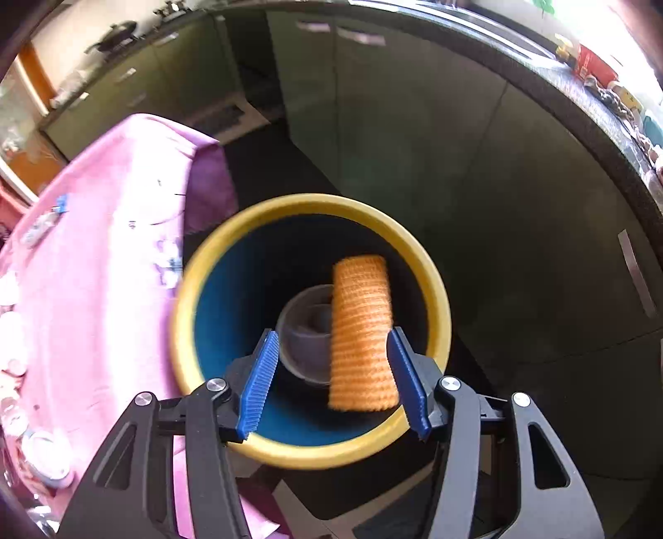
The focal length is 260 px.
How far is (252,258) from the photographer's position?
26.7 centimetres

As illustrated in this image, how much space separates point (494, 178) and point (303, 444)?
43.1 centimetres

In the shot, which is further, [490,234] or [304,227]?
[490,234]

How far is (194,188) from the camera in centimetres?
43.6

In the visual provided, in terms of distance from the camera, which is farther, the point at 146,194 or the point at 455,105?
the point at 455,105

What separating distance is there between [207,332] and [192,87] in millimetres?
1783

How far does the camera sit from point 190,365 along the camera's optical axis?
7.41 inches

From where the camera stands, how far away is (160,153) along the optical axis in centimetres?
26.1

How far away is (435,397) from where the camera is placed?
0.072 m

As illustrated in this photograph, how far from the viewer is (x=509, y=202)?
321 mm

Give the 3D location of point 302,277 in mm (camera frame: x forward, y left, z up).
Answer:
(330, 34, -4)

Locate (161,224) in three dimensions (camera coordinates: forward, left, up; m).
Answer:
(0.248, 0.195, 0.058)

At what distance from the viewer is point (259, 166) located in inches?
43.83

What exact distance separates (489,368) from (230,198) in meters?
0.860

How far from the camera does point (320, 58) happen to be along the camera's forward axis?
488 mm

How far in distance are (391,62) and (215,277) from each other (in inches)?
18.25

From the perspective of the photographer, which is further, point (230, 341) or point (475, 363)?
point (475, 363)

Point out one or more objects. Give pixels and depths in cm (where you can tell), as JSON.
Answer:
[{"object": "clear cup", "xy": [305, 332]}, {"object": "orange foam net", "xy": [361, 332]}, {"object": "yellow-rimmed bin", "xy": [207, 257], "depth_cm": 22.4}]
